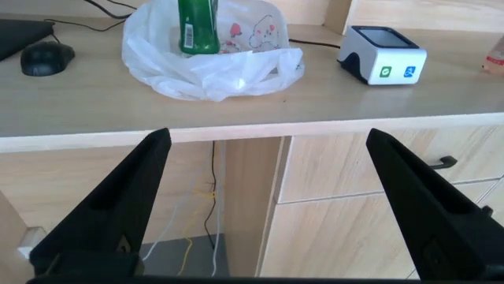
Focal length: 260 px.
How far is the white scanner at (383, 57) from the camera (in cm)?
43.1
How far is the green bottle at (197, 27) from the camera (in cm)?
41.6
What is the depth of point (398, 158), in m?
0.107
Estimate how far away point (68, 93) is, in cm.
33.1
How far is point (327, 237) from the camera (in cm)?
51.0
